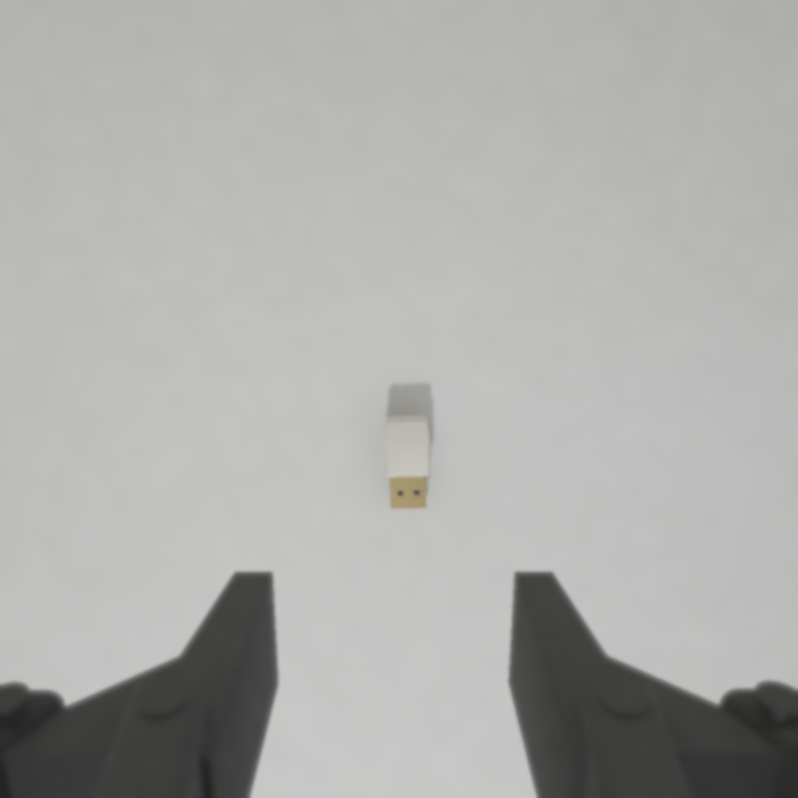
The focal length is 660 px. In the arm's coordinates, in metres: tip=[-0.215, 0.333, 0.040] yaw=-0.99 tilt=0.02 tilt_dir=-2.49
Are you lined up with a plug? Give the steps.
Plug: at (408, 460)
Spot straight below the gripper: (393, 391)
Offset right in the image ≈ 0.004 m
Offset up in the image ≈ -0.021 m
Image right, in the arm's axes = (cos(yaw), sin(yaw)) = (cos(-0.99), sin(-0.99)) = (0.549, -0.836)
Image up, in the arm's axes = (-sin(yaw), cos(yaw)) = (0.836, 0.549)
Move = offset right · image right + offset up · image up = 0.004 · (0.549, -0.836) + (-0.021) · (0.836, 0.549) = (-0.015, -0.015) m
Goal = tip + move = (-0.215, 0.333) + (-0.015, -0.015) = (-0.230, 0.318) m
Length of the move = √((-0.015)² + (-0.015)²) = 0.021 m
Lined up (within 0.02 m)? 0.021 ≥ 0.02, so no
